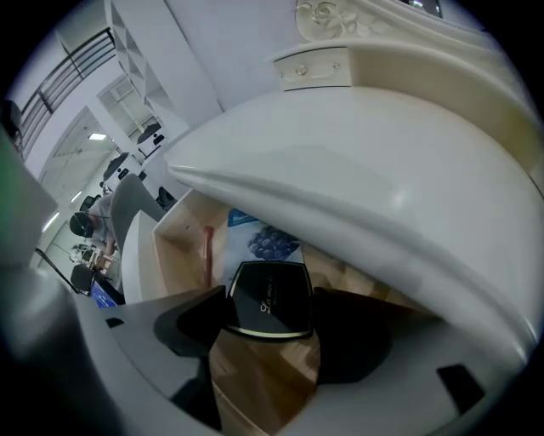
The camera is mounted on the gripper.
So how far away from us is the surface at (209, 230) in this picture?
9.2 in.
I'd like to know the distance between the pinkish stick @ (208, 251) and the drawer @ (174, 248).
2.7 in.
nearer the camera? the surface at (371, 288) or the pinkish stick @ (208, 251)
The surface at (371, 288).
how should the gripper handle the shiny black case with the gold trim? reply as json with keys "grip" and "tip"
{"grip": "gentle but steady, on opposite sides", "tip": "avoid scratching the glossy surface and keep it level when lifting"}
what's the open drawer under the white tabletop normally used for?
storing small items
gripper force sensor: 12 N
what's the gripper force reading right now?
12 N
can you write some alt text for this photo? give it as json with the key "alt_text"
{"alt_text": "a gripper at a glossy black case over an open drawer in a white dressing table, with a packet picturing dark berries behind it"}
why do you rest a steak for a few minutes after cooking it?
so it keeps more of its juices
